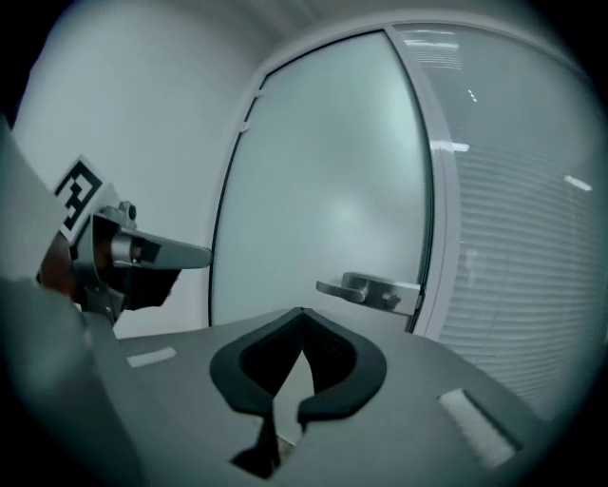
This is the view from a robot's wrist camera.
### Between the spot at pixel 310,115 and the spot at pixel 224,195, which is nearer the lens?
the spot at pixel 310,115

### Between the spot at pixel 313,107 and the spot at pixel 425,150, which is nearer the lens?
the spot at pixel 425,150

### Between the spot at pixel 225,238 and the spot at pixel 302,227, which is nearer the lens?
the spot at pixel 302,227

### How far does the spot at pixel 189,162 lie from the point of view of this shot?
65.2 centimeters

